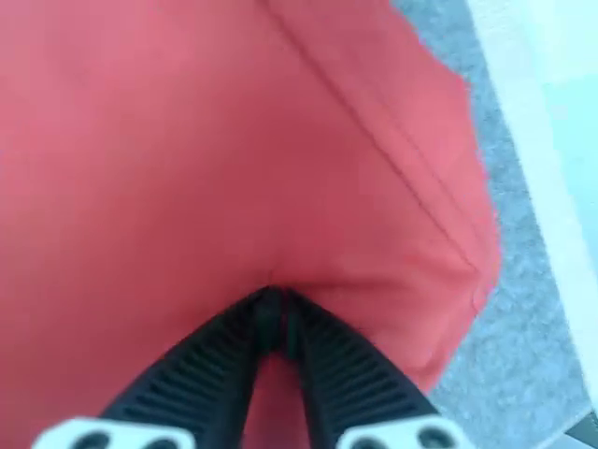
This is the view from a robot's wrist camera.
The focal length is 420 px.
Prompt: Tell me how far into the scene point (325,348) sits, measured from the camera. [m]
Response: 0.102 m.

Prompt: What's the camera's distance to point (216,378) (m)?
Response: 0.092 m.

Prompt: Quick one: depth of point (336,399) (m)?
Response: 0.086 m.

